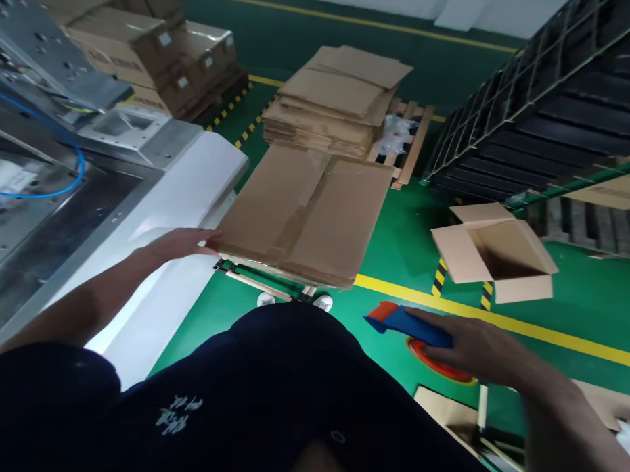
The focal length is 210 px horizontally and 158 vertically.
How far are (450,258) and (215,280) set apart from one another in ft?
4.899

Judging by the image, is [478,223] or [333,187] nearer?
[333,187]

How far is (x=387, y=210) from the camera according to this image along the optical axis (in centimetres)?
185.0

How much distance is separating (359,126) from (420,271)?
1.419 metres

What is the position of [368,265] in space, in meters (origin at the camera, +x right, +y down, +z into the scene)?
(0.387, 0.294, 1.665)

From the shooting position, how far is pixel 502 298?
1466 mm

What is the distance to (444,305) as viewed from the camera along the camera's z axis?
1481 mm

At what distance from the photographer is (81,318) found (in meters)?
0.260

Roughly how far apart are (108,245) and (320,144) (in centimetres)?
146.1

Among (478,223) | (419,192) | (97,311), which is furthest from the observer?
(419,192)

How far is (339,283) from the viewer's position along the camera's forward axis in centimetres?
47.8

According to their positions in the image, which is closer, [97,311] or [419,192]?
[97,311]

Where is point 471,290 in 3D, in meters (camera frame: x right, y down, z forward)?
(1.166, 0.550, 1.786)

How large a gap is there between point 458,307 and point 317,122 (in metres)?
1.831

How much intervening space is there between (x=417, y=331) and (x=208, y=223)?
60.3cm

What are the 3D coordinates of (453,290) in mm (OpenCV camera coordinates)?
(1003, 528, 1717)

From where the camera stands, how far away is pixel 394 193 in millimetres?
1867

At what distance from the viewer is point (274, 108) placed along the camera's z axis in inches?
57.90

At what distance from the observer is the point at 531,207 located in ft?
6.692

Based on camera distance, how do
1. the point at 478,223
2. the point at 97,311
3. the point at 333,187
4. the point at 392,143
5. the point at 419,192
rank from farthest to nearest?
the point at 419,192, the point at 392,143, the point at 478,223, the point at 333,187, the point at 97,311

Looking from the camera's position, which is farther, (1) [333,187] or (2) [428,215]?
(2) [428,215]

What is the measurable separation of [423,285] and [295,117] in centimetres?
181.2

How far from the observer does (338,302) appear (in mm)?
1448
